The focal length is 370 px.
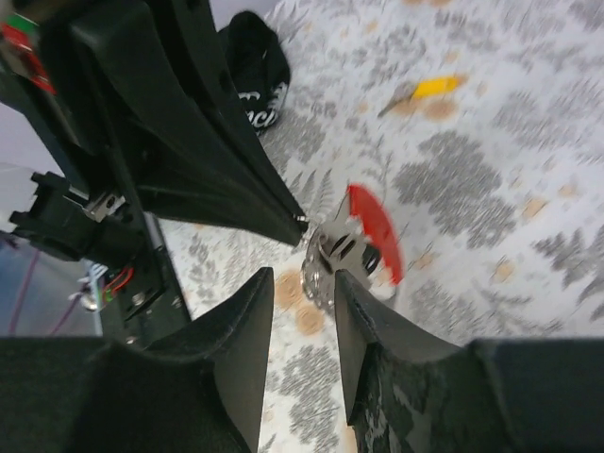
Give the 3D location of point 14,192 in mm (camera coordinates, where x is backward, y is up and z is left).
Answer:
(-366, 38, 292)

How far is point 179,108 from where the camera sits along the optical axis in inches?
5.09

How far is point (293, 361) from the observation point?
0.332m

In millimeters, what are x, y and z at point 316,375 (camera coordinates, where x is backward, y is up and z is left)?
(-316, -124, -10)

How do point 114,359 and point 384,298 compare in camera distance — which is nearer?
point 114,359

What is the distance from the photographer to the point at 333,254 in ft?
0.650

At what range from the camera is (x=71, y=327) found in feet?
1.655

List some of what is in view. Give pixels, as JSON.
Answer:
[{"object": "keyring", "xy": [351, 243]}]

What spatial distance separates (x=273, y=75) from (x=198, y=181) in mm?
391

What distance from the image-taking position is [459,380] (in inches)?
1.45

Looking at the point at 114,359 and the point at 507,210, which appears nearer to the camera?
the point at 114,359

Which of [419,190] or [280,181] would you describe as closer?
[280,181]

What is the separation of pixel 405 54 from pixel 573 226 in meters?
0.274

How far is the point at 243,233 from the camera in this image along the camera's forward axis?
43.0 centimetres

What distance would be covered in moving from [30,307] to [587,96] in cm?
75.9

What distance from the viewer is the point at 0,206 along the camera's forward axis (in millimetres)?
358

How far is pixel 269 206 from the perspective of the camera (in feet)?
0.542

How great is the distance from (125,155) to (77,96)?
0.102 feet
